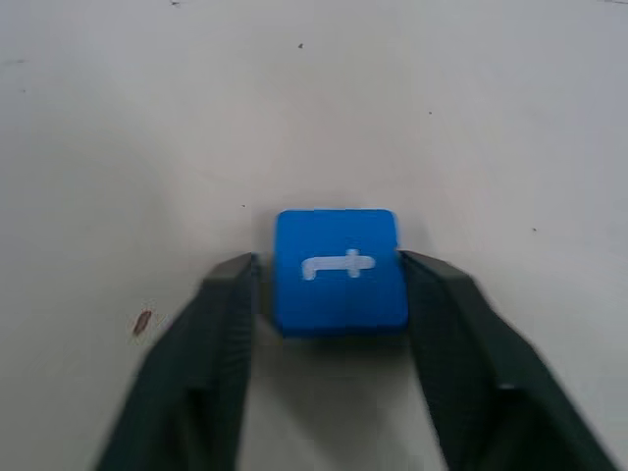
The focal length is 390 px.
<question>Tell me the distance from the viewpoint to the point at [254, 284]. Measure in cm. Answer in JSON.</question>
<answer>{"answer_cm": 10.1}</answer>
<question>Tell me the distance from the viewpoint to the point at [349, 135]. Measure in cm. Answer in JSON.</question>
<answer>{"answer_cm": 12.8}</answer>
<question>How far into the scene is the point at [127, 252], counting from the camera? Measure in cm. Answer in JSON.</question>
<answer>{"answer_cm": 10.7}</answer>
